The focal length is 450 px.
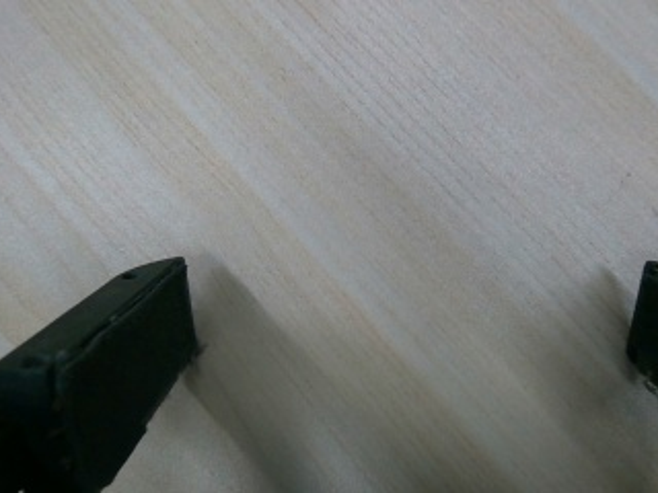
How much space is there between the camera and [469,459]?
0.316ft

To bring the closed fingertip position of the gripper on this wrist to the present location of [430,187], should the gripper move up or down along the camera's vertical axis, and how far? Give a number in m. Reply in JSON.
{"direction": "up", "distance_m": 0.020}

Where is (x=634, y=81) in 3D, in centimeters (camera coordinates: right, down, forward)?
(7.2, -3.9, 9.9)

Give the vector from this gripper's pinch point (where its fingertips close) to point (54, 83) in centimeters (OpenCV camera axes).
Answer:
(-8.4, -4.5, 0.1)

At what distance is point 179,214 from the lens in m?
0.107

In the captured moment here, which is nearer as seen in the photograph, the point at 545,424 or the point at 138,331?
the point at 138,331

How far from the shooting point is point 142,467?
0.103 meters

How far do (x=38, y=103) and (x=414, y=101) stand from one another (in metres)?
0.089

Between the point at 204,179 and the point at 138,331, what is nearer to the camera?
the point at 138,331

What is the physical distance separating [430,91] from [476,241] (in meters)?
0.037

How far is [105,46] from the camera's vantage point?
0.112m

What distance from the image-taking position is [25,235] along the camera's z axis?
0.110m

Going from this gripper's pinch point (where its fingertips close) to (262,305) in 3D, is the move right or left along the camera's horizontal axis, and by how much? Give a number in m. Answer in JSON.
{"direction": "left", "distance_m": 0.034}

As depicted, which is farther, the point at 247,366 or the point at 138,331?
the point at 247,366

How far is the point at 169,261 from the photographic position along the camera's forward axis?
0.083m

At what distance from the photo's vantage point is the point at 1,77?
11.4 centimetres

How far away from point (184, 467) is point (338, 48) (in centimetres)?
10.3

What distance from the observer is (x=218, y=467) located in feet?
0.334

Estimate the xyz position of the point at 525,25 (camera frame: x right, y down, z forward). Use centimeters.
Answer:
(4.7, -5.3, 10.2)

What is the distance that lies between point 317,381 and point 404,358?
0.020m

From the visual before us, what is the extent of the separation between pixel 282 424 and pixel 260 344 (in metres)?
0.018

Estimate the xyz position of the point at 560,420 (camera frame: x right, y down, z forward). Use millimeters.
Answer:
(52, 39, 95)

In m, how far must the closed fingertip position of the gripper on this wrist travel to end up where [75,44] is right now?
0.097

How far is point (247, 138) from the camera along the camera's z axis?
107 mm
